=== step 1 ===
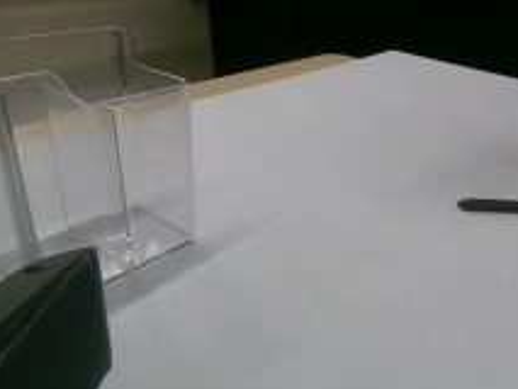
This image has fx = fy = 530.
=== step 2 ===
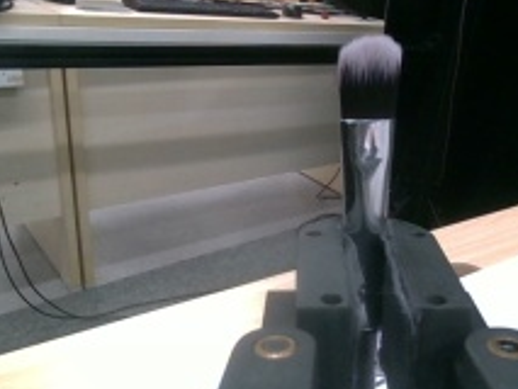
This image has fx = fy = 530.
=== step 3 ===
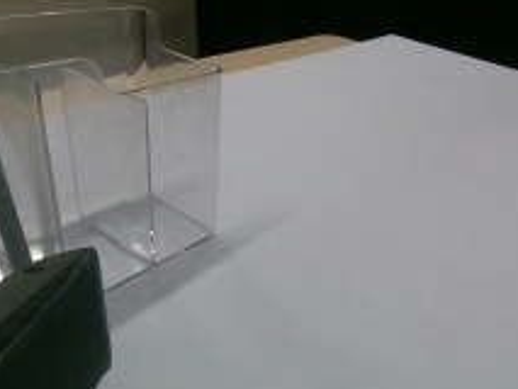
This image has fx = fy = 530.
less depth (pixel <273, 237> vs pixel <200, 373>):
pixel <200, 373>
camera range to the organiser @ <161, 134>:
219 millimetres
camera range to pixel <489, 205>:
323 millimetres
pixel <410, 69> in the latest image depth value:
580 millimetres
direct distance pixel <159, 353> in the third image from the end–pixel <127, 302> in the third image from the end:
37 millimetres
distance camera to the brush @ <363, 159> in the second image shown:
96 millimetres
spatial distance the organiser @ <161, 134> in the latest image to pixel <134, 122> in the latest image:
15 millimetres
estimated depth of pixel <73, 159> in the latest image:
193 millimetres
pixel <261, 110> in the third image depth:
433 millimetres
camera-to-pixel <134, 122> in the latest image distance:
206 millimetres
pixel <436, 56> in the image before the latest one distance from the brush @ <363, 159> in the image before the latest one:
1468 millimetres
